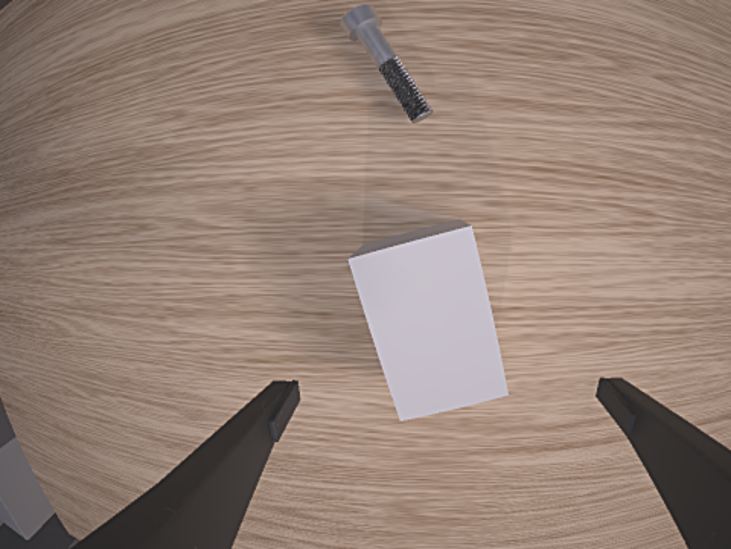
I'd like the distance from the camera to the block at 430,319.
About 15.0 cm.
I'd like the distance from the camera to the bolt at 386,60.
About 15.5 cm.
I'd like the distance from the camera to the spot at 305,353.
About 20.6 cm.
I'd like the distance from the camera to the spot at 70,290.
About 22.5 cm.
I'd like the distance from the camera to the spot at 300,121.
About 18.0 cm.
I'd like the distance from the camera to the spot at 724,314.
About 16.6 cm.
